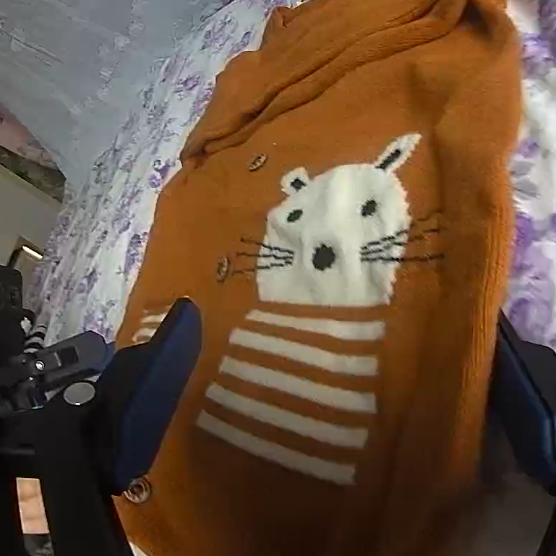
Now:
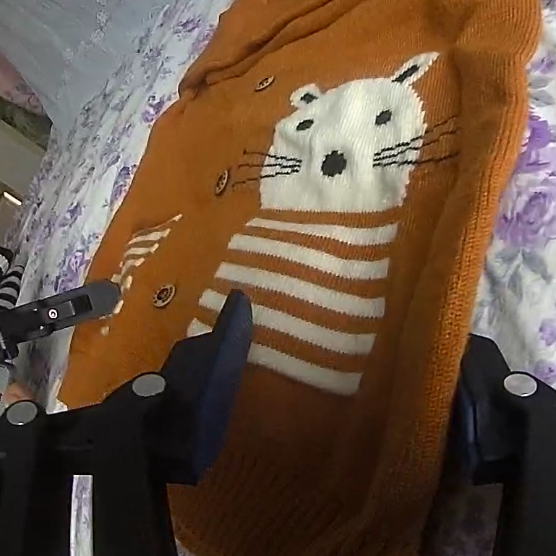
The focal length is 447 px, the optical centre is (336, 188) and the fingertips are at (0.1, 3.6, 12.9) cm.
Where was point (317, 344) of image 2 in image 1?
[313, 437]
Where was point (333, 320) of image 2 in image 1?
[328, 414]
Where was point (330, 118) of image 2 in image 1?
[318, 208]
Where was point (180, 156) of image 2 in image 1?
[184, 233]
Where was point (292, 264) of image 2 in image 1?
[289, 362]
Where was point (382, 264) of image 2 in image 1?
[372, 360]
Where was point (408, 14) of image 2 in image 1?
[391, 87]
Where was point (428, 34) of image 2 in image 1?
[410, 112]
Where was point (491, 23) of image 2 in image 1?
[470, 104]
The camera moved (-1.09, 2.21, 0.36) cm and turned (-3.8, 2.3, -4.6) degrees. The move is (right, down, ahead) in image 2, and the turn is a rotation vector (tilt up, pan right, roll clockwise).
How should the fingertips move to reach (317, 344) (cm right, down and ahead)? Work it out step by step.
Same point in image 1: (313, 437)
Lens distortion: too large to triangulate
Estimated depth: about 12.3 cm
Right of the camera: about -0.6 cm
Down from the camera: about 4.5 cm
From the fingertips = (right, down, depth) - fingertips = (-0.6, 4.5, 12.3) - (0.1, 3.6, 12.9) = (-0.7, 0.9, -0.6) cm
If I closed now, would that point be between the fingertips? yes
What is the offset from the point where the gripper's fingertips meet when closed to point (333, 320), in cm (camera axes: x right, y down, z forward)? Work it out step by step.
Same point in image 1: (328, 414)
Lens distortion: too large to triangulate
Estimated depth: about 12.5 cm
Right of the camera = (x - centre x) * depth / focal length = (333 - 336) * 12.5 / 447 = -0.1 cm
Down from the camera = (y - centre y) * depth / focal length = (320 - 188) * 12.5 / 447 = 3.7 cm
From the fingertips = (right, down, depth) - fingertips = (-0.1, 3.7, 12.5) - (0.1, 3.6, 12.9) = (-0.2, 0.1, -0.4) cm
If I closed now, would that point be between the fingertips? yes
